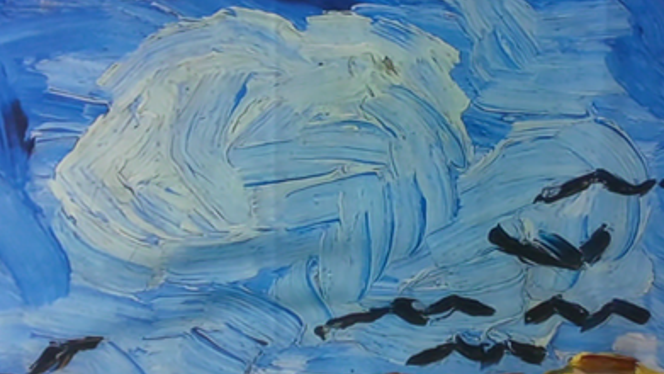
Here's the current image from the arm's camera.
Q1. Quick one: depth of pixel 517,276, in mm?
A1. 432 millimeters

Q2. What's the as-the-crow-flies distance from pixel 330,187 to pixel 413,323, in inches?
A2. 4 inches

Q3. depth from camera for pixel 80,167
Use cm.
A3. 42 centimeters

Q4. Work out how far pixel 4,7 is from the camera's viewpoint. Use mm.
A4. 417 millimeters

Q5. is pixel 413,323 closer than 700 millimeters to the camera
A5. yes

